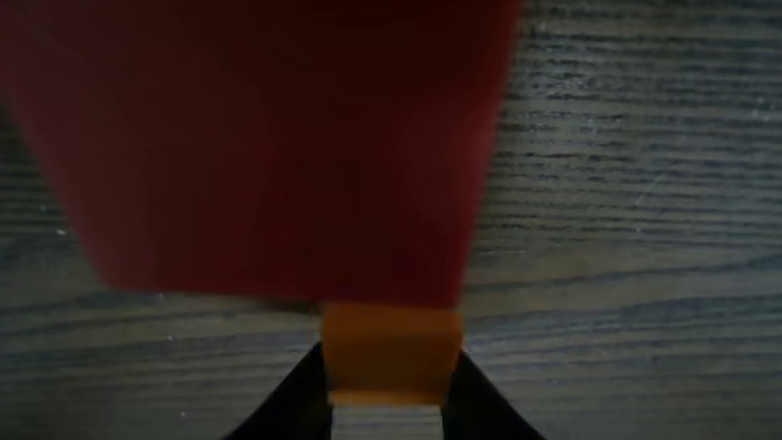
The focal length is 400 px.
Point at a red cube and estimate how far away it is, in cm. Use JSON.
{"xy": [269, 147], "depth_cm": 7.2}
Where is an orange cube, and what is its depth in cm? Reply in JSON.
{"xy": [391, 348], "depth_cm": 8.0}
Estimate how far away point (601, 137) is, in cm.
7.5
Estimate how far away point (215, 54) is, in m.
0.064
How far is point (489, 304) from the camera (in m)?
0.103
